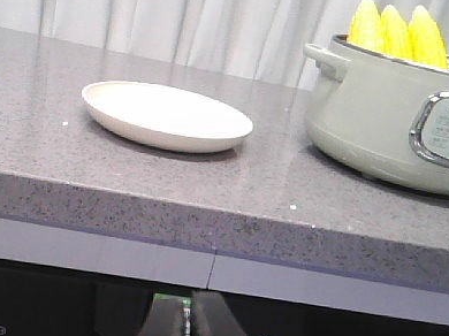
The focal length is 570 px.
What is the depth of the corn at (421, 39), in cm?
71.7
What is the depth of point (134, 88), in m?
0.721
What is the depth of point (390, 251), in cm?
50.9
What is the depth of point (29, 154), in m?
0.515
